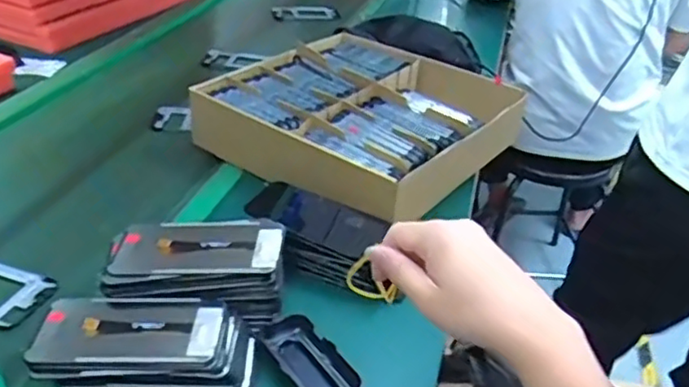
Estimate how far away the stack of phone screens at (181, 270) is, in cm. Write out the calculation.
Opposite edges: (110, 247), (283, 279)
Physical size ≈ 17.0 cm
Apparent size = √((283 - 110)² + (279 - 247)²) = 176 px
Focal length ≈ 630 px
Distance = focal length · physical size / apparent size = 630 · 17.0 / 176 = 60.9 cm
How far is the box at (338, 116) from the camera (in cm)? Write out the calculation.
Opposite edges: (206, 80), (480, 169)
Physical size ≈ 42.6 cm
Apparent size = √((480 - 206)² + (169 - 80)²) = 288 px
Distance = focal length · physical size / apparent size = 630 · 42.6 / 288 = 93.2 cm
